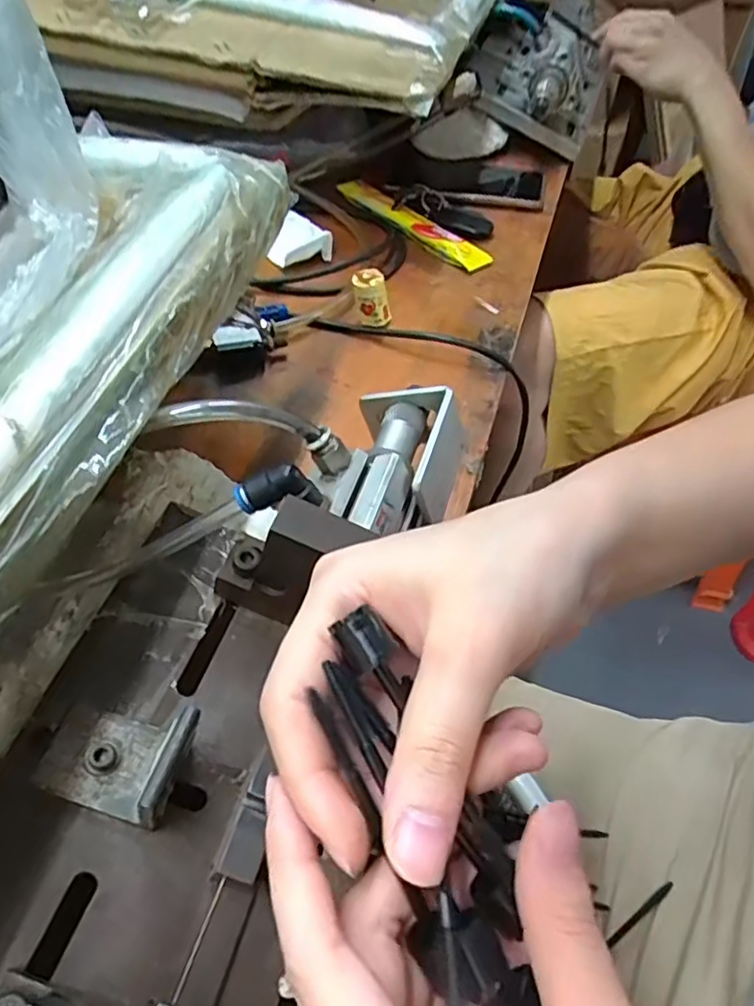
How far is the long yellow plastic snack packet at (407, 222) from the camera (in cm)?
61.7
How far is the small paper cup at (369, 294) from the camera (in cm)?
50.5
